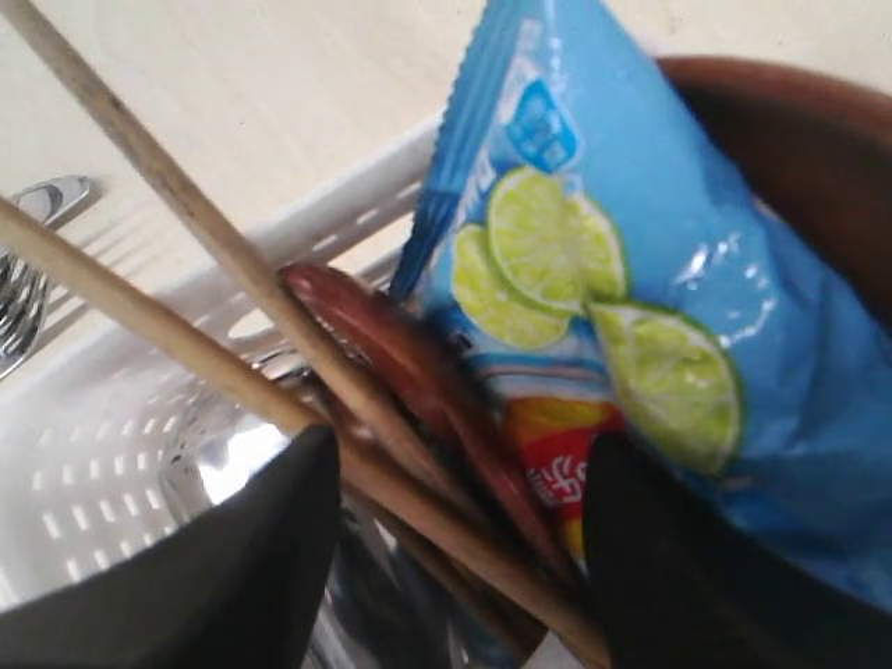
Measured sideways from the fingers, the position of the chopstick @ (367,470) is 1.4 cm to the left.
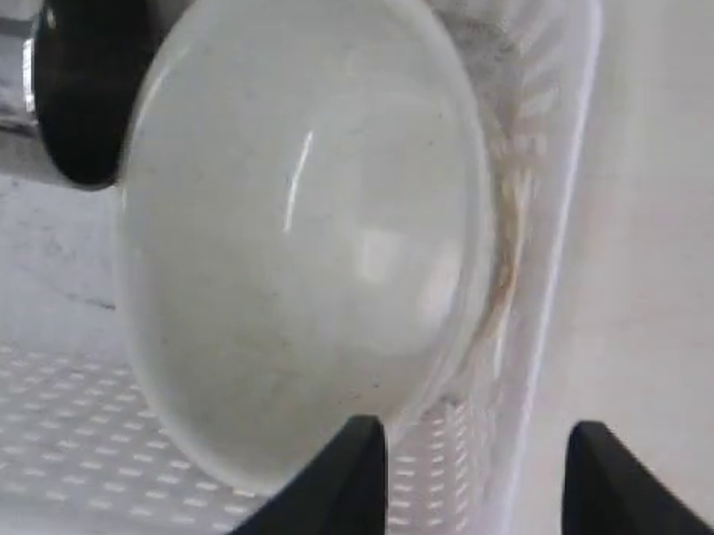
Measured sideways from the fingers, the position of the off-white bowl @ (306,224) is 4.5 cm to the left.
